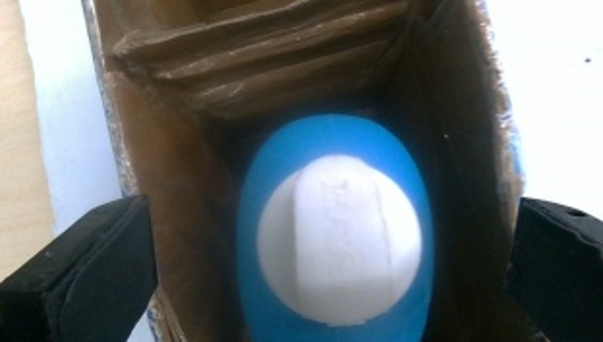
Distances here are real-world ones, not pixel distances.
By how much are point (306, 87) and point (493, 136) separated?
10.1cm

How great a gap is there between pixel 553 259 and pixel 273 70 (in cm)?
12.1

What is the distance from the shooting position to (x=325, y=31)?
5.73 inches

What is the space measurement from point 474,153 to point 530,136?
181mm

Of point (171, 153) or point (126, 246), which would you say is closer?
point (126, 246)

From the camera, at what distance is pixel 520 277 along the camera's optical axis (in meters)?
0.088

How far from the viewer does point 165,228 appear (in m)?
0.123

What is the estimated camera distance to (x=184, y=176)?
0.150m

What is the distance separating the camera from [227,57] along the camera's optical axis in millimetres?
146

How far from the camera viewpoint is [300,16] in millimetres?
128

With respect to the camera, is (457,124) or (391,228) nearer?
(391,228)

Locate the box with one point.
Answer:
[169,273]

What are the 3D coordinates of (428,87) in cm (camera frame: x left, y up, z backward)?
(-4.4, 2.9, -15.0)

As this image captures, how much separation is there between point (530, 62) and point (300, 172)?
0.261m

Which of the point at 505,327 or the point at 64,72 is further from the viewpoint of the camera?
the point at 64,72

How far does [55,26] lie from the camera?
0.958 ft

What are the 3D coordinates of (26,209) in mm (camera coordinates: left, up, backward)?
(197, -28, -290)

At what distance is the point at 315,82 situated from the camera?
0.190 m
